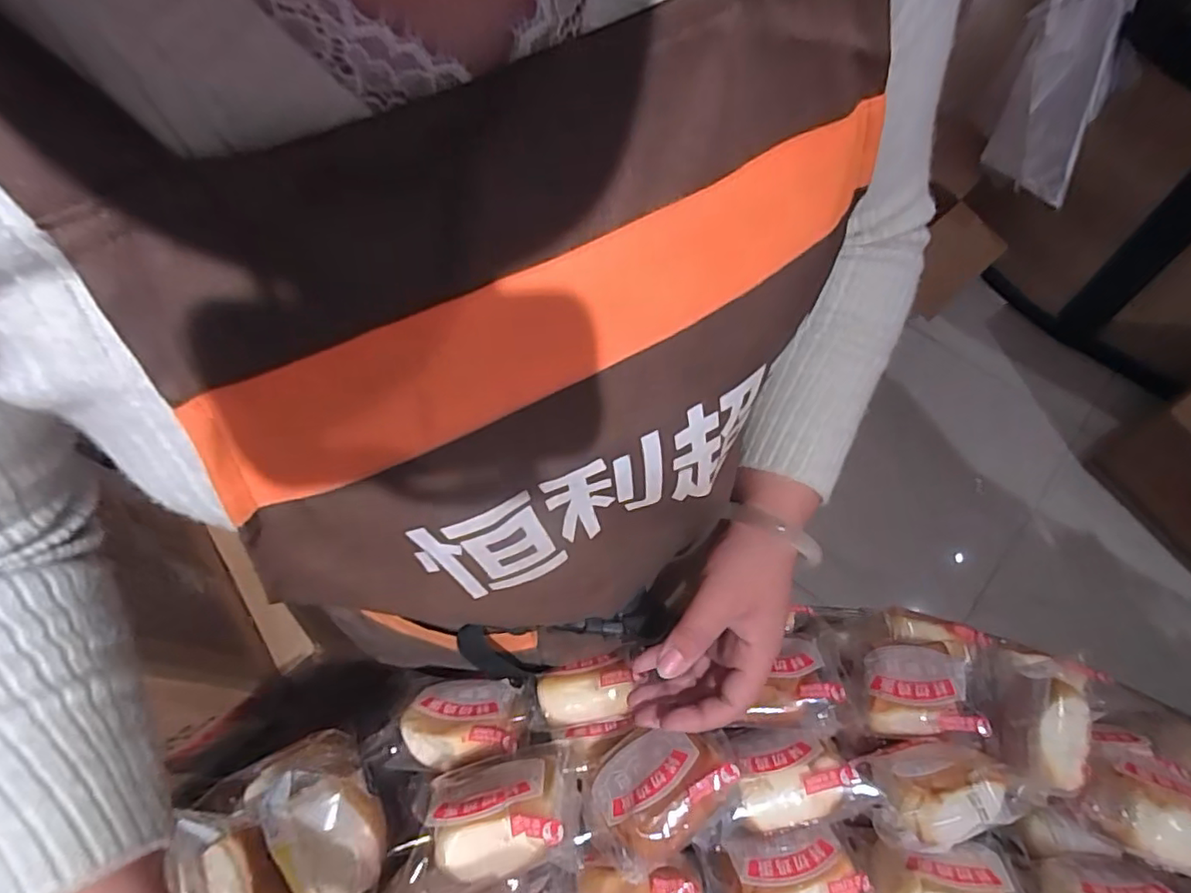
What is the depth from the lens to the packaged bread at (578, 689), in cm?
50.0
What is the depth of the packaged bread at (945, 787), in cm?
46.7
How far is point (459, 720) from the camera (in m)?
0.478
